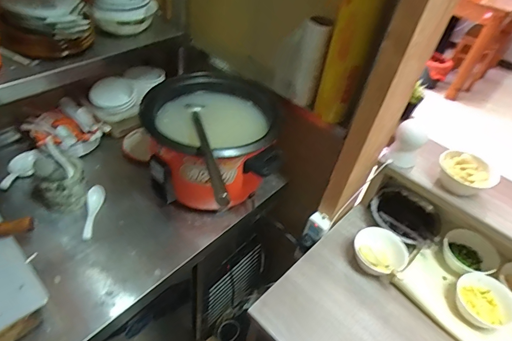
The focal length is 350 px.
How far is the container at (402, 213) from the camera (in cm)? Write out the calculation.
Edge pixels: (375, 195), (437, 236)
Physical size across the line of sight ≈ 20.0 cm
Size in the image = √((437 − 375)² + (236 − 195)²) = 74 px
Distance from the camera = focal length × physical size ÷ size in the image = 350 × 20.0 ÷ 74 = 94.6 cm
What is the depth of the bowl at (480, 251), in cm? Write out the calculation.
Edge pixels: (442, 254), (498, 254)
Physical size across the line of sight ≈ 13.7 cm
Size in the image = 498 − 442 = 56 px
Distance from the camera = focal length × physical size ÷ size in the image = 350 × 13.7 ÷ 56 = 85.6 cm
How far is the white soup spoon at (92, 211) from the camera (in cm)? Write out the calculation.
Edge pixels: (98, 184), (85, 240)
Physical size across the line of sight ≈ 13.9 cm
Size in the image = √((98 − 85)² + (240 − 184)²) = 57 px
Distance from the camera = focal length × physical size ÷ size in the image = 350 × 13.9 ÷ 57 = 85.4 cm
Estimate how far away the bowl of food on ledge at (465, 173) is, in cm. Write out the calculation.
Edge pixels: (439, 175), (500, 175)
Physical size across the line of sight ≈ 14.6 cm
Size in the image = 500 − 439 = 61 px
Distance from the camera = focal length × physical size ÷ size in the image = 350 × 14.6 ÷ 61 = 83.8 cm
